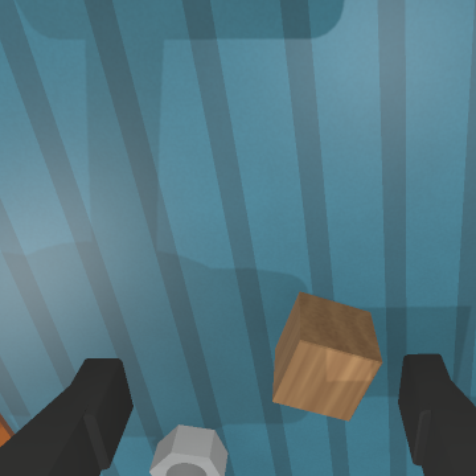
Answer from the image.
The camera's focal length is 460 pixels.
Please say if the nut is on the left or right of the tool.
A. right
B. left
B
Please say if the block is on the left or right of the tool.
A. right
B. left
A
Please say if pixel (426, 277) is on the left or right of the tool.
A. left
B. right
B
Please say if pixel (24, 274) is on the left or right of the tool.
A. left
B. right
A
